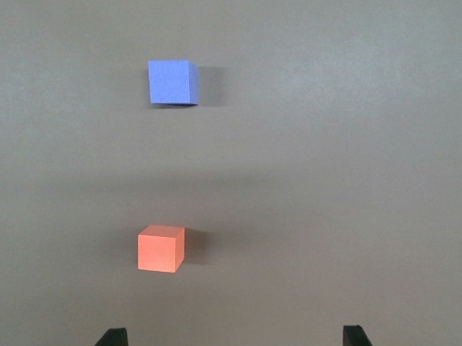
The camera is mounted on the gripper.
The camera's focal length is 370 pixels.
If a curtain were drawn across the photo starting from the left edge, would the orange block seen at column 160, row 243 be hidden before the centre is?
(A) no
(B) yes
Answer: B
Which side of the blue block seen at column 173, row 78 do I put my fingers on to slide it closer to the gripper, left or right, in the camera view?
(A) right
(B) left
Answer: B
